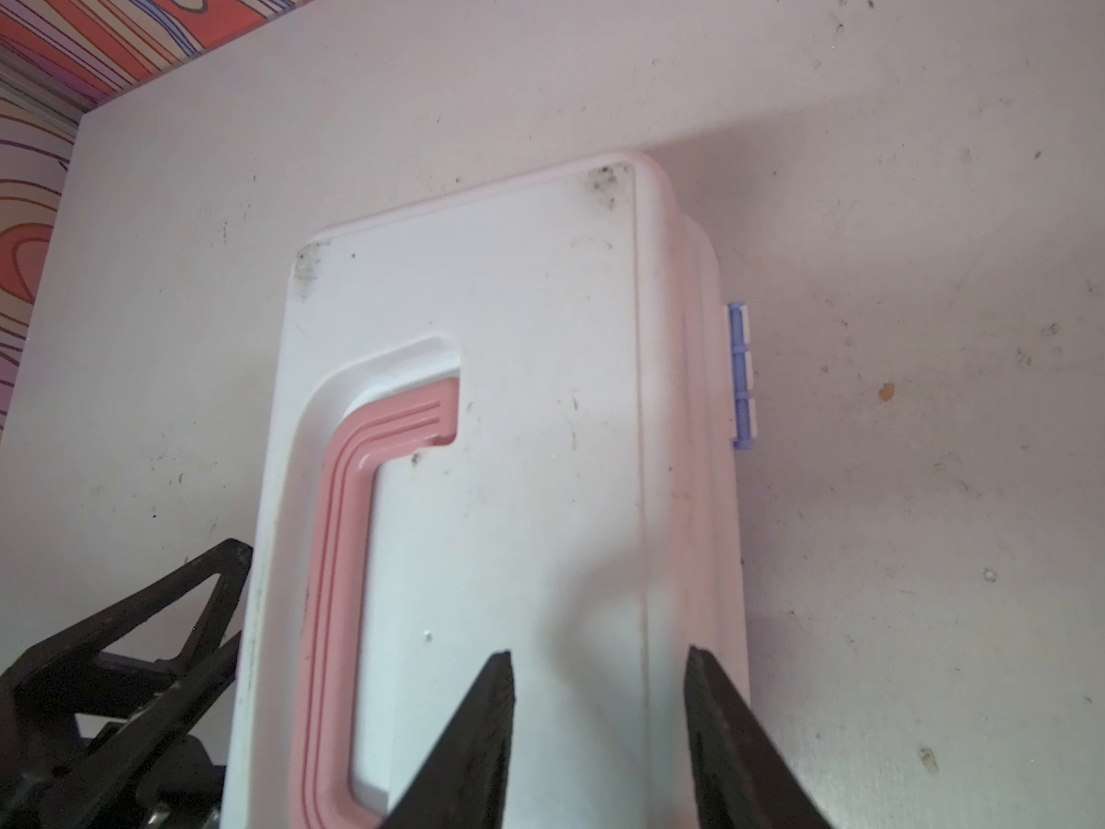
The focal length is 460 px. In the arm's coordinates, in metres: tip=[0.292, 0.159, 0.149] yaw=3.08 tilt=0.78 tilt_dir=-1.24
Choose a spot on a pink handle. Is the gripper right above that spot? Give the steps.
Pink handle: pixel (334, 576)
Where the gripper would land: (603, 666)
Offset right in the image ≈ -0.087 m
Offset up in the image ≈ 0.016 m
Image right, in the arm's axes = (cos(yaw), sin(yaw)) = (cos(3.08), sin(3.08)) = (-0.998, 0.062)
Image up, in the arm's axes = (-sin(yaw), cos(yaw)) = (-0.062, -0.998)
Move = offset right × image right + offset up × image up = -0.087 × (-0.998, 0.062) + 0.016 × (-0.062, -0.998) = (0.086, -0.021) m
Target = tip + move = (0.292, 0.159) + (0.086, -0.021) = (0.378, 0.138) m
Distance to move = √(0.086² + (-0.021)²) = 0.089 m
Lined up (within 0.02 m)? 0.089 ≥ 0.02, so no
